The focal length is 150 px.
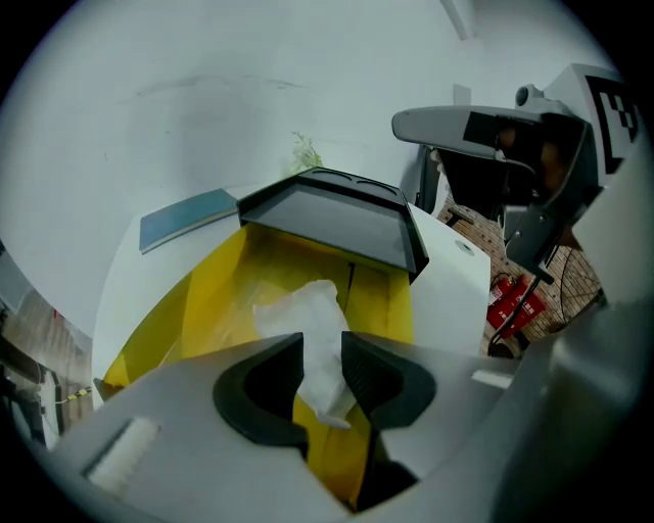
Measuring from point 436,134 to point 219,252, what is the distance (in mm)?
218

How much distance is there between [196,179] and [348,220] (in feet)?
1.360

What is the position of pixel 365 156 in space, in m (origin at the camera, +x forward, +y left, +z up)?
(0.598, -0.180, 0.455)

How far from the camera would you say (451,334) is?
0.491 ft

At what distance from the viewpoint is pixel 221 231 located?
24.1cm

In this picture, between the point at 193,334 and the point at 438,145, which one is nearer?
the point at 438,145

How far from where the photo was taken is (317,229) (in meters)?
0.170

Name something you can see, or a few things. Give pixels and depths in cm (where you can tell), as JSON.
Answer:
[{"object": "open yellow box", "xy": [199, 301], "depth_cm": 13.4}, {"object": "crumpled white paper wad", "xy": [308, 312]}]

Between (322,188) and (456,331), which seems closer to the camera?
(456,331)

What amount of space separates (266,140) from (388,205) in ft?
1.267

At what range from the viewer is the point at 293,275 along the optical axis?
18.7cm

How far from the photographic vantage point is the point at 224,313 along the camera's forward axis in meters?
0.140

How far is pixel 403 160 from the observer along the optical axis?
29.98 inches

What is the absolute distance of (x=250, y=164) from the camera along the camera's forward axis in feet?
1.238

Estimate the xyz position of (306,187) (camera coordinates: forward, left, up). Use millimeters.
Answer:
(257, 33, 127)

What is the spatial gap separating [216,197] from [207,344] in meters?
0.336

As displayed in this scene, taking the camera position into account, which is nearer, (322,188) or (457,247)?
(322,188)

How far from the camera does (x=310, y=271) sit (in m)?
0.194
